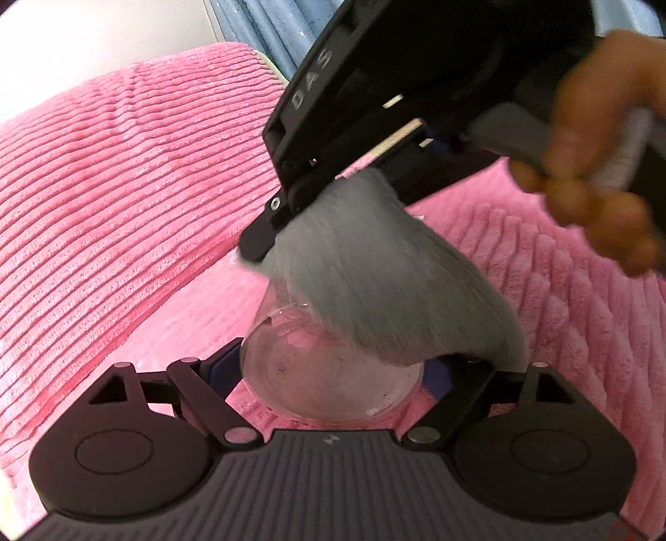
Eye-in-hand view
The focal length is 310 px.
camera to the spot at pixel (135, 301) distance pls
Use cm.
37.9 cm.
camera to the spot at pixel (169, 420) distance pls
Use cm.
6.1 cm.
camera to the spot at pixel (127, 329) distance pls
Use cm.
36.8 cm.
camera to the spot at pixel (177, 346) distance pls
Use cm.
29.5 cm.
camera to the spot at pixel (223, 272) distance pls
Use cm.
42.1 cm.
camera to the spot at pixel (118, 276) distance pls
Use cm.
36.1 cm.
